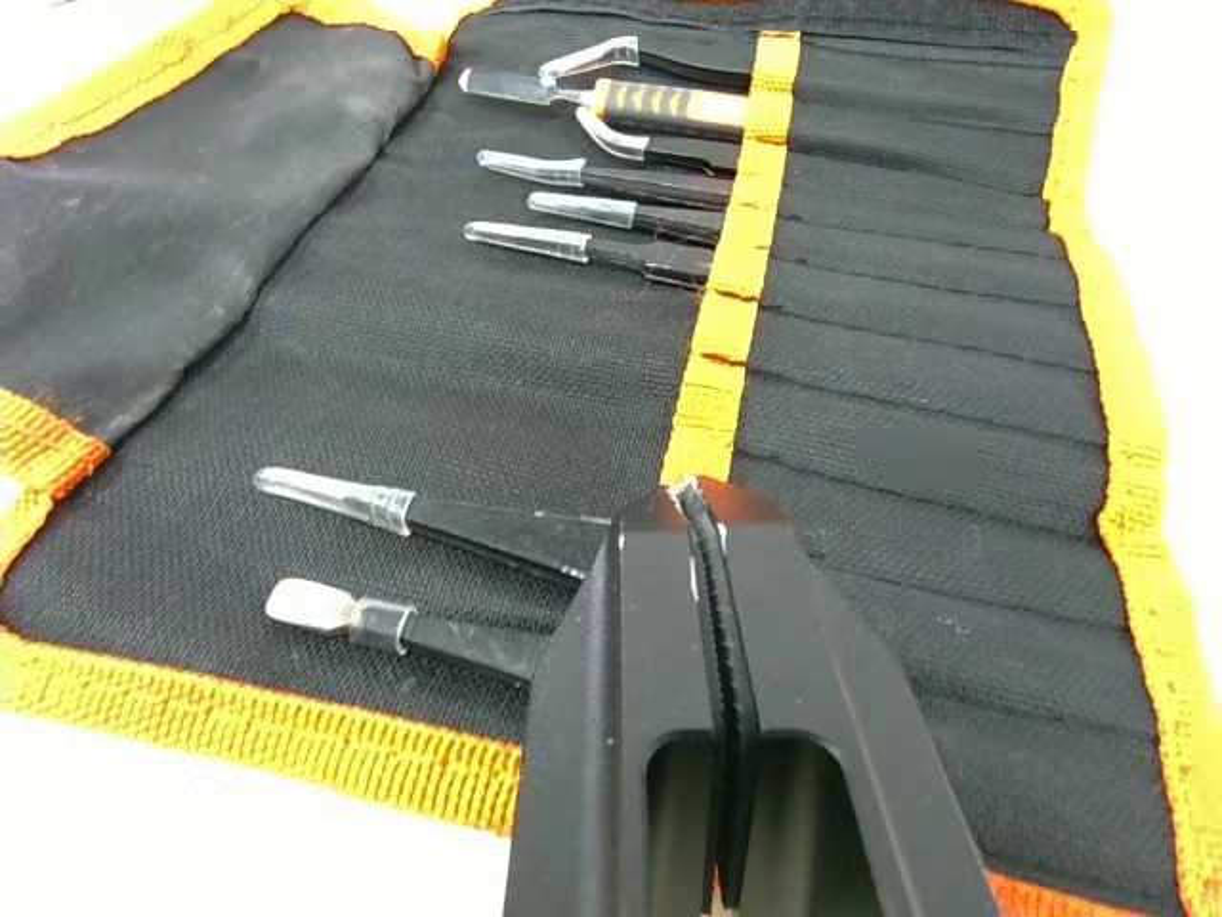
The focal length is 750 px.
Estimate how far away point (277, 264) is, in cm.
14.5
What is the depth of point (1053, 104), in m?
0.180
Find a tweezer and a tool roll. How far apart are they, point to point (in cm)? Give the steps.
Tweezer: pixel (669, 262), depth ≈ 14.4 cm
Tool roll: pixel (243, 281), depth ≈ 13.7 cm
Offset across the image ≈ 7.9 cm
Depth offset = 14.4 − 13.7 = 0.7 cm
Distance = √(offset across the image² + depth offset²) = √(7.9² + 0.7²) = 7.9 cm
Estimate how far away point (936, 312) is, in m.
0.137
